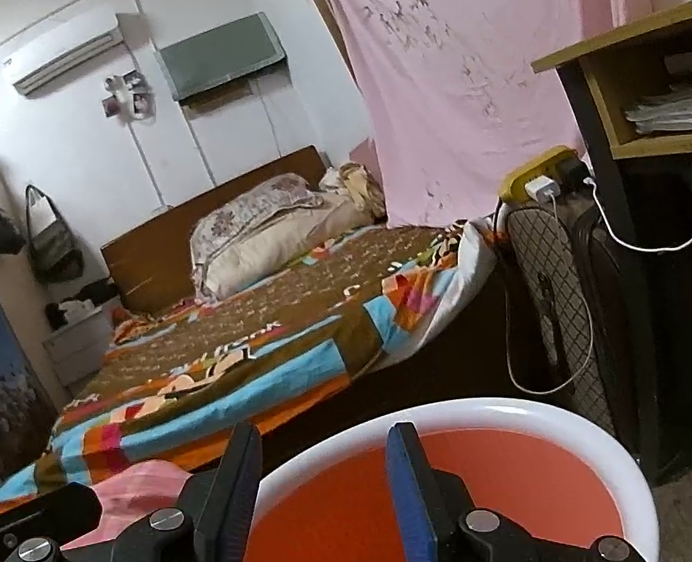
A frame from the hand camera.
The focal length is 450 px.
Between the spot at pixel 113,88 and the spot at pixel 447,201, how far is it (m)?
approx. 2.13 meters
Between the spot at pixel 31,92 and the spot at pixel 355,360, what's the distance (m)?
approx. 2.79 meters
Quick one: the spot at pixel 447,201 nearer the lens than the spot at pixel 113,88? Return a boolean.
true
